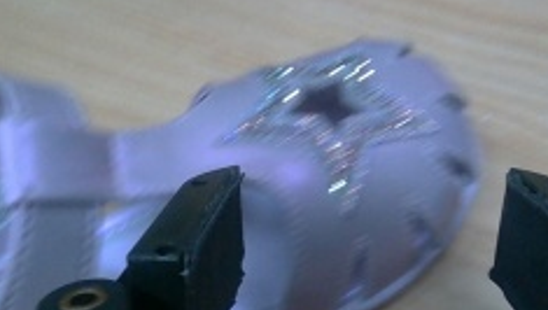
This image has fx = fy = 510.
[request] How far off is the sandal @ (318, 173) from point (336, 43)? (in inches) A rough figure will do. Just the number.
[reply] 4
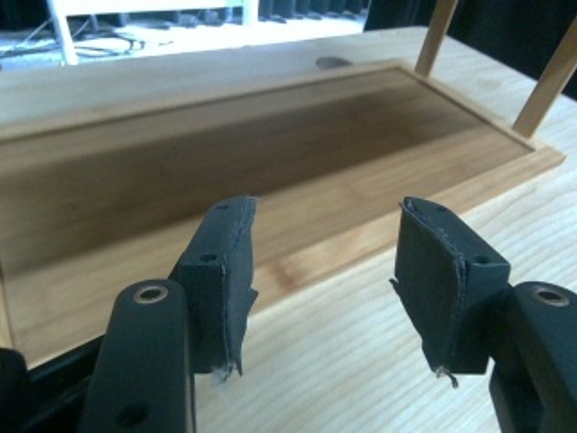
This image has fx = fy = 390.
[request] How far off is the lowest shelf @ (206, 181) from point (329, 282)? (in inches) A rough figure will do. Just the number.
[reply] 5
